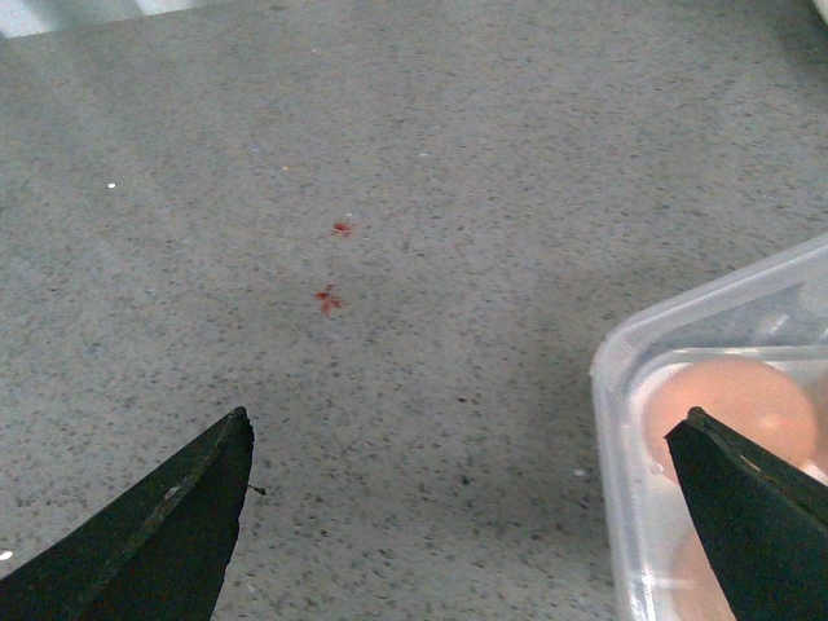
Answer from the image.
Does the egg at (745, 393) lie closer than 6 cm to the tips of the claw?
nope
